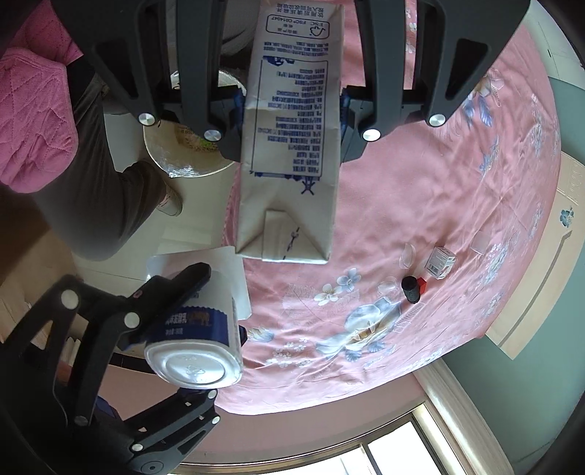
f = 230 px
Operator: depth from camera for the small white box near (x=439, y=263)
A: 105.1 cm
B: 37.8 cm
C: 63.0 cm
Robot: B
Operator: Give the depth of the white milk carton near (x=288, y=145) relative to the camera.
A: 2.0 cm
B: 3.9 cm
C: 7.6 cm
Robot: C
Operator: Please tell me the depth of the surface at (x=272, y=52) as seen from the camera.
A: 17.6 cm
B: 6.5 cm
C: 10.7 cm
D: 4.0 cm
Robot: B
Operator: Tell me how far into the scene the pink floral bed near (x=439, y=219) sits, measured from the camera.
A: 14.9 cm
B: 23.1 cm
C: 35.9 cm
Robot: C
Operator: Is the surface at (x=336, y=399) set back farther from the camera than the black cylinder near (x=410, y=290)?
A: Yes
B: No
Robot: A
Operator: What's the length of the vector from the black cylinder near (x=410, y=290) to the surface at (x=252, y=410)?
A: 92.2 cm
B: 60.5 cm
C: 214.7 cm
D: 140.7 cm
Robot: B
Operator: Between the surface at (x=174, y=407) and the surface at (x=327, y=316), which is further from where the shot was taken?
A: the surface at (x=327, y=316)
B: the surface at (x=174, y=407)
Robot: A
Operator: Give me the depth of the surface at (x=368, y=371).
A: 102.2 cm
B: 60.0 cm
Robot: B
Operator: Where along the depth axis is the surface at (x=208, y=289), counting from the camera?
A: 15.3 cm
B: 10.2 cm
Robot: B
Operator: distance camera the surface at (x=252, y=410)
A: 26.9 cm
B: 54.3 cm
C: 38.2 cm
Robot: B
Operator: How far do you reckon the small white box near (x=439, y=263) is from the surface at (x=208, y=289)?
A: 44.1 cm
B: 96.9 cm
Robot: A
